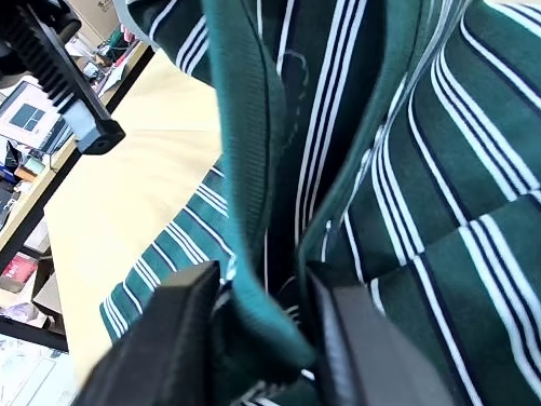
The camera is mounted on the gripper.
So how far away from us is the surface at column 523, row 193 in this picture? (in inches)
The camera is 4.5 inches from the surface at column 523, row 193.
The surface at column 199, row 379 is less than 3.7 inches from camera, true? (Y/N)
Y
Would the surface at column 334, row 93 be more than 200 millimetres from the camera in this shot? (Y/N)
N
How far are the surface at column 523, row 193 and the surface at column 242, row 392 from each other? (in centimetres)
It's about 11.1 centimetres.
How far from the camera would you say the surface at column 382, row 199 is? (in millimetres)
Maybe 142 millimetres.
